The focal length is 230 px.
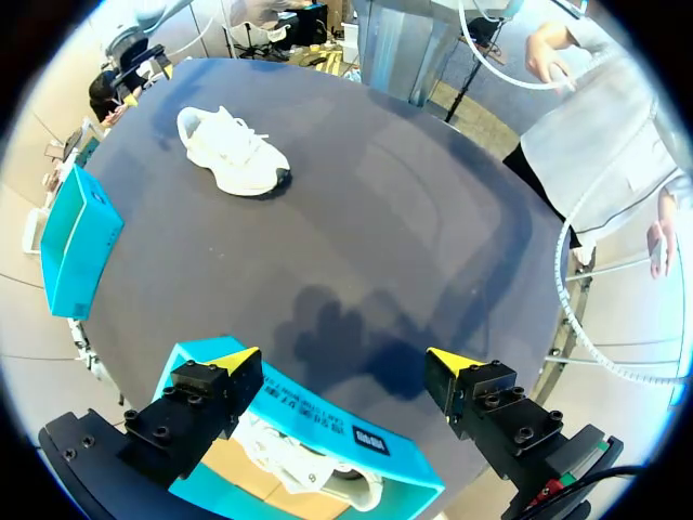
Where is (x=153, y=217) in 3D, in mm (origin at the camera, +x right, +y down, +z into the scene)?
(-417, -105, 362)

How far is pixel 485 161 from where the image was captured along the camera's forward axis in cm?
43.6

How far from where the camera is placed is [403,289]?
14.14 inches

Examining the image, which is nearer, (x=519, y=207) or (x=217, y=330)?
(x=217, y=330)

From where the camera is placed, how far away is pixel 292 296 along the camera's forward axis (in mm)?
347

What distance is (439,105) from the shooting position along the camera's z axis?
147.5 centimetres

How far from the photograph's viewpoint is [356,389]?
0.32m

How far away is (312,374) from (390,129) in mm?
501

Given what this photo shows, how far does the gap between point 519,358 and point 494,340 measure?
0.09 metres

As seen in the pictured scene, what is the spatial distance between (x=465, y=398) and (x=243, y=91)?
73.3cm

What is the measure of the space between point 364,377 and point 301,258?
8.39 inches

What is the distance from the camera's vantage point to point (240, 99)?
0.44 meters

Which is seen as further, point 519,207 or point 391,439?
point 519,207

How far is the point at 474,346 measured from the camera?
34.4 centimetres

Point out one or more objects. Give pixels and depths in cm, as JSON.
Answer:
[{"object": "shoe", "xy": [233, 152], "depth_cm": 31.2}]

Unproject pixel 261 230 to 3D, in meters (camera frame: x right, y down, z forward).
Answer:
(-0.141, -0.059, 0.368)

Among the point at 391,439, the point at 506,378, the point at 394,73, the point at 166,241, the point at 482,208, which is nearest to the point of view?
the point at 506,378

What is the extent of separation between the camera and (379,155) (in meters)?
0.41
